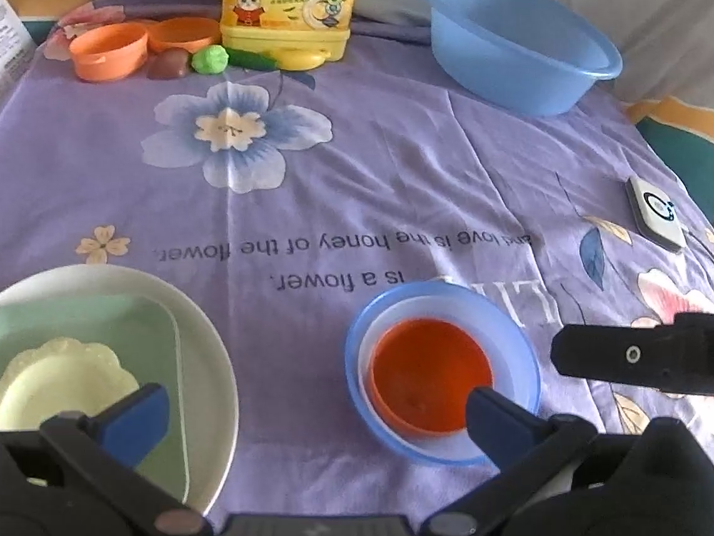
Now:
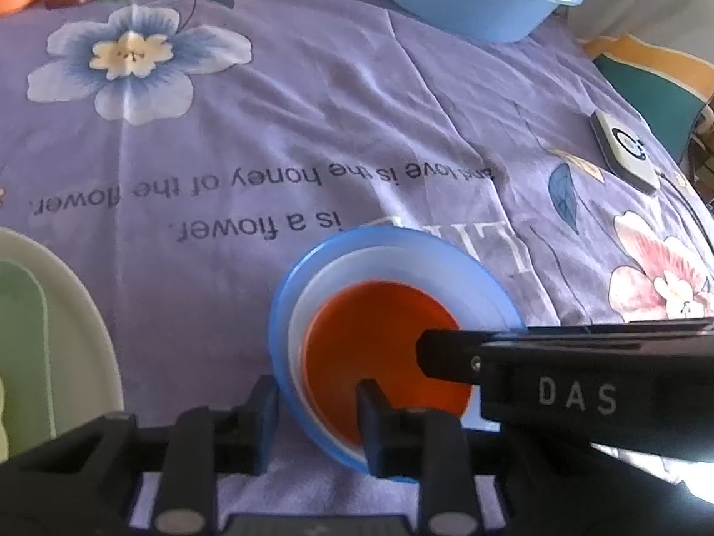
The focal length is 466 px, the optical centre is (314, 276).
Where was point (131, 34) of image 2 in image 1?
[229, 111]
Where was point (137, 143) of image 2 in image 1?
[241, 208]
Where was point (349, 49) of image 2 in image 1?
[415, 130]
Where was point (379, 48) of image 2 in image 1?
[440, 128]
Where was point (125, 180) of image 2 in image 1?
[233, 239]
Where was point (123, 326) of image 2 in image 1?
[234, 351]
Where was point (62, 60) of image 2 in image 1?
[170, 130]
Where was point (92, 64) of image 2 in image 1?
[197, 135]
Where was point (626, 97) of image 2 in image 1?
[664, 159]
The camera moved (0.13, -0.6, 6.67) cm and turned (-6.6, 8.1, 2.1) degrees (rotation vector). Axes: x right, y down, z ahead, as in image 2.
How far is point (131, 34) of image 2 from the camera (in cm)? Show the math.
Match in image 1: (229, 111)
Lens distortion: too large to triangulate
Depth by eye ≈ 31.6 cm
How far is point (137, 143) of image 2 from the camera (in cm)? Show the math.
Match in image 1: (241, 208)
Lens distortion: too large to triangulate
Depth by eye ≈ 25.1 cm
